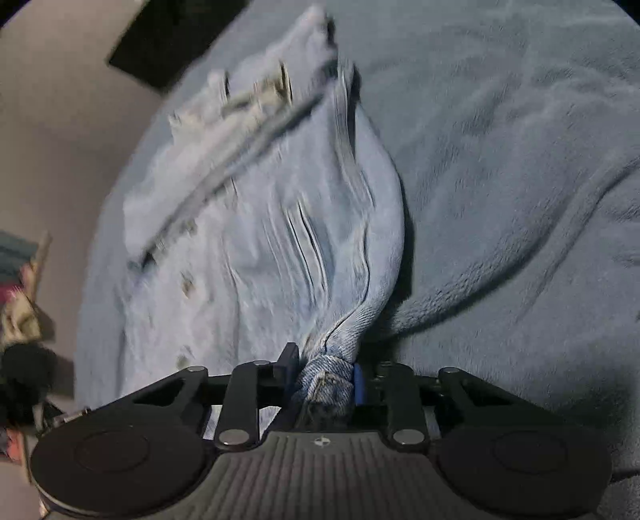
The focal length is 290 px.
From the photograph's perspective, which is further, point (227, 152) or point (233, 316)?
point (227, 152)

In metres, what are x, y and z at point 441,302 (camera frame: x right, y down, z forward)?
(0.073, 0.016, 0.171)

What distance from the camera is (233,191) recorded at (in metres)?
0.363

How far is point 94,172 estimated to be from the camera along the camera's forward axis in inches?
69.32

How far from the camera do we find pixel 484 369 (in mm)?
146

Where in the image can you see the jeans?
(256, 224)

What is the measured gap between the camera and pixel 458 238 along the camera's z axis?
175 millimetres

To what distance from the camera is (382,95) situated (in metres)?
0.244

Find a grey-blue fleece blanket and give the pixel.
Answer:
(500, 180)

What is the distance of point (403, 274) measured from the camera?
0.192m

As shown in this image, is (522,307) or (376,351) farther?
(376,351)

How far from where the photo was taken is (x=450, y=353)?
16.2cm

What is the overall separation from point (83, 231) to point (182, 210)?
197.7 centimetres

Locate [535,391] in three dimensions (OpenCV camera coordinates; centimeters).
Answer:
(11.6, 6.3, 12.3)

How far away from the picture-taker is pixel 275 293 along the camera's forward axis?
26.8 cm

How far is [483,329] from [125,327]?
625mm

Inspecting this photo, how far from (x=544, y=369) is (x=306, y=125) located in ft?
1.003

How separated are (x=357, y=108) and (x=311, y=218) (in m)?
0.122

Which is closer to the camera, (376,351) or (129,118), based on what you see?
(376,351)
